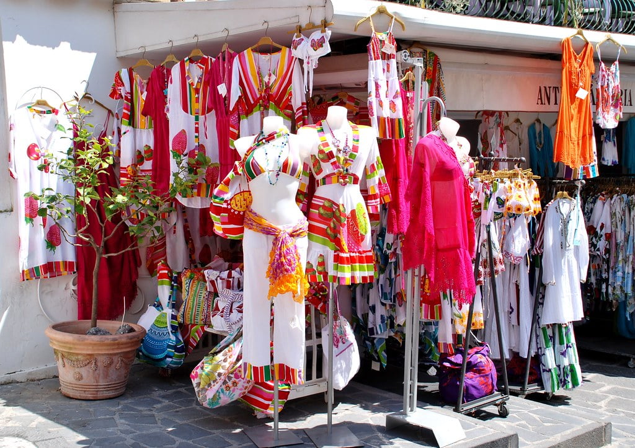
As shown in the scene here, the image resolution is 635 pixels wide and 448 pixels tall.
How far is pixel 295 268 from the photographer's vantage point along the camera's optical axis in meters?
4.35

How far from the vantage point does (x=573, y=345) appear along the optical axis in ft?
21.1

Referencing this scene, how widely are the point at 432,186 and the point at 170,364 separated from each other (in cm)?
263

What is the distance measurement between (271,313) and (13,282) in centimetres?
242

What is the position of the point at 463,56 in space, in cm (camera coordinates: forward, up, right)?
(617, 139, 121)

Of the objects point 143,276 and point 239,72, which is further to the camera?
point 143,276

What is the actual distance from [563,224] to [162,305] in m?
3.40

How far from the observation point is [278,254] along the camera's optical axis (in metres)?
4.34

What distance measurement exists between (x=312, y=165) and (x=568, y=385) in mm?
3238

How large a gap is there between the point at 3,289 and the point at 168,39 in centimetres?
237

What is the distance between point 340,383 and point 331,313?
683mm

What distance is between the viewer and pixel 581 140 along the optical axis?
6508 millimetres

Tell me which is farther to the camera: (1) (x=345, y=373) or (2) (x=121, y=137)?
(2) (x=121, y=137)

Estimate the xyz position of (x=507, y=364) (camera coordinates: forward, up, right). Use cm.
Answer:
(666, -126, 171)

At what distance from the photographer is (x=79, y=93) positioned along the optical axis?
20.3ft

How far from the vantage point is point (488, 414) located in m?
5.63

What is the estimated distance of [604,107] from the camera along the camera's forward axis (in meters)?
6.73

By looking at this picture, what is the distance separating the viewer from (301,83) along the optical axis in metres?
5.38

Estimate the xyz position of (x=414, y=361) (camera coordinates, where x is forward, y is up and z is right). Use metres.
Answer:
(4.82, -0.90, 0.63)

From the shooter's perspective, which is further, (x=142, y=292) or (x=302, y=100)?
(x=142, y=292)

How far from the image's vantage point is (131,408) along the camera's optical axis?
5.34m
